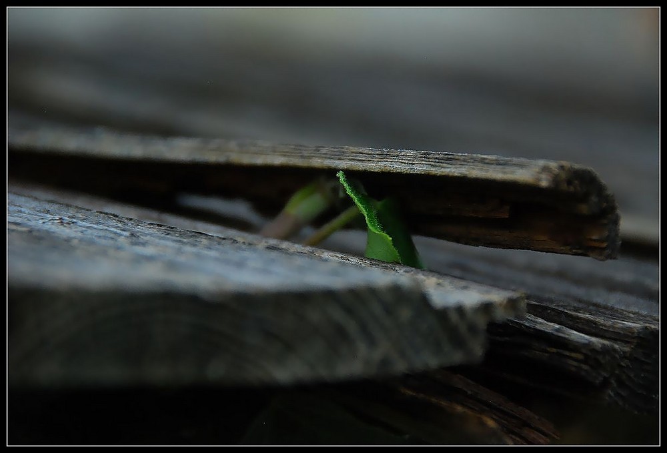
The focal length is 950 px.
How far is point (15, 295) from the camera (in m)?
0.128
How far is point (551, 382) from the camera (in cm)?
18.1
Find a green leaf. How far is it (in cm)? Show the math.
Pixel: (383, 227)
Endpoints: (341, 171), (419, 268)
Size in pixels = sqrt((419 - 341)^2 + (268 - 171)^2) = 124 px
Physical size: about 2.5 cm
Depth = focal length * physical size / size in pixels = 950 * 2.5 / 124 = 19.2 cm
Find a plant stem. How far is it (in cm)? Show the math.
Pixel: (333, 226)
Endpoints: (304, 245), (358, 208)
Size in pixels = sqrt((358 - 304)^2 + (245 - 208)^2) = 65 px
Physical size: about 1.4 cm
Depth = focal length * physical size / size in pixels = 950 * 1.4 / 65 = 20.5 cm
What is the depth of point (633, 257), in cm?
27.0
